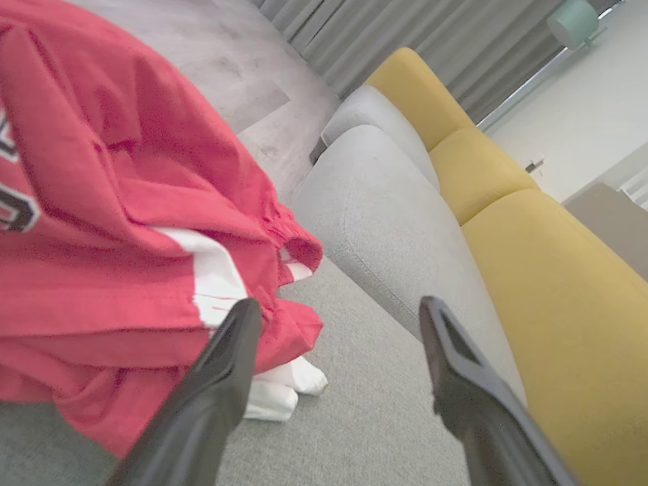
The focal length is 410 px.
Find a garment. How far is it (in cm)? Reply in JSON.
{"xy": [49, 217], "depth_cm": 11.9}
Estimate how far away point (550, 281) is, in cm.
106.9
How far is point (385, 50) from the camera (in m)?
3.194
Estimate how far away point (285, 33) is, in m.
3.172
